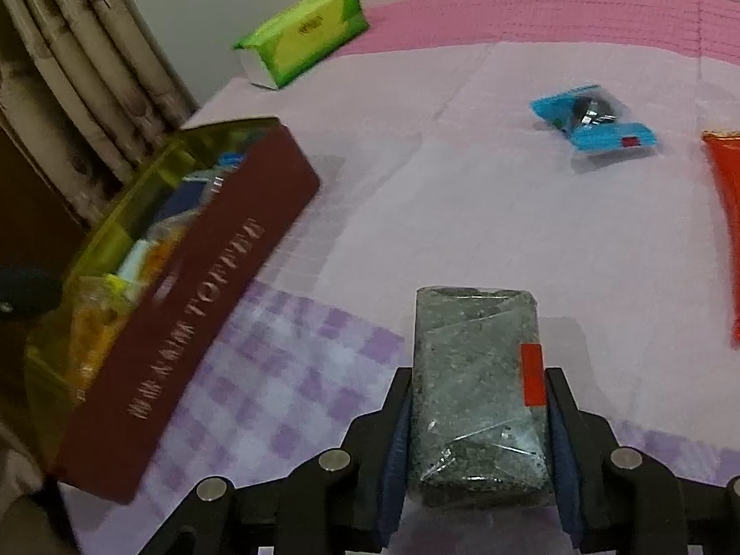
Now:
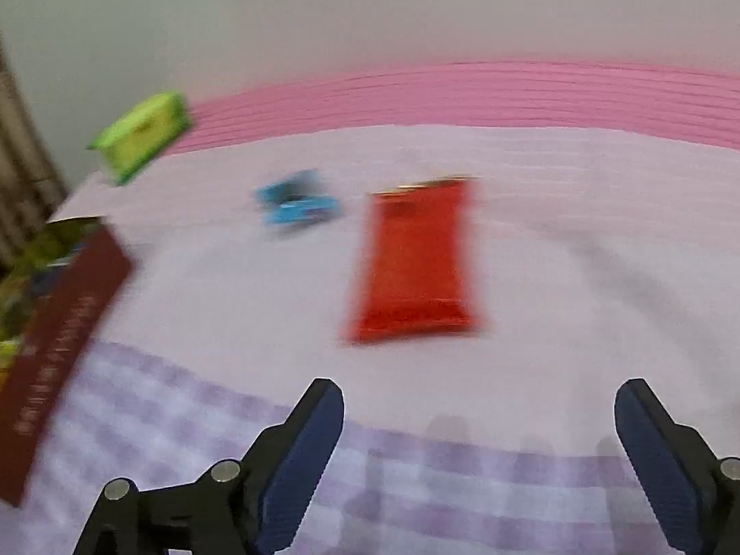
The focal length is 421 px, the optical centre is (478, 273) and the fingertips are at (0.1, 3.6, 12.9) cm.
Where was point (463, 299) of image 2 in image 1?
out of view
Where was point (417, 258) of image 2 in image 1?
out of view
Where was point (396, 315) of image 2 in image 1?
out of view
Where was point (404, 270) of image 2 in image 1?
out of view
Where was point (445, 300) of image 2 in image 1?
out of view
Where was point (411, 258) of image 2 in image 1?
out of view
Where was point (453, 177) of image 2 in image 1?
out of view
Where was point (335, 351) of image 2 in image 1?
[710, 353]
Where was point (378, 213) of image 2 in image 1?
[721, 162]
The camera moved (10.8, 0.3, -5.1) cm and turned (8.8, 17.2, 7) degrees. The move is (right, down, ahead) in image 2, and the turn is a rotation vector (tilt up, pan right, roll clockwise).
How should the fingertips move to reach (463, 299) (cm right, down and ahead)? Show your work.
Same point in image 1: out of view, so can't triangulate
Estimated depth ≈ 18.8 cm
Right of the camera = (x - centre x) * depth / focal length = (463 - 478) * 18.8 / 421 = -0.7 cm
Down from the camera = (y - centre y) * depth / focal length = (299 - 273) * 18.8 / 421 = 1.2 cm
Offset = (right, down, depth) - fingertips = (-0.7, 1.2, 18.8) - (0.1, 3.6, 12.9) = (-0.8, -2.4, 5.9) cm
If I closed now, would that point be between the fingertips? no
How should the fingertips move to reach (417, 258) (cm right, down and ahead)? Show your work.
Same point in image 1: out of view, so can't triangulate
Estimated depth ≈ 20.6 cm
Right of the camera = (x - centre x) * depth / focal length = (417 - 478) * 20.6 / 421 = -3.0 cm
Down from the camera = (y - centre y) * depth / focal length = (258 - 273) * 20.6 / 421 = -0.7 cm
Offset = (right, down, depth) - fingertips = (-3.0, -0.7, 20.6) - (0.1, 3.6, 12.9) = (-3.1, -4.3, 7.7) cm
If I closed now, would that point be between the fingertips? no
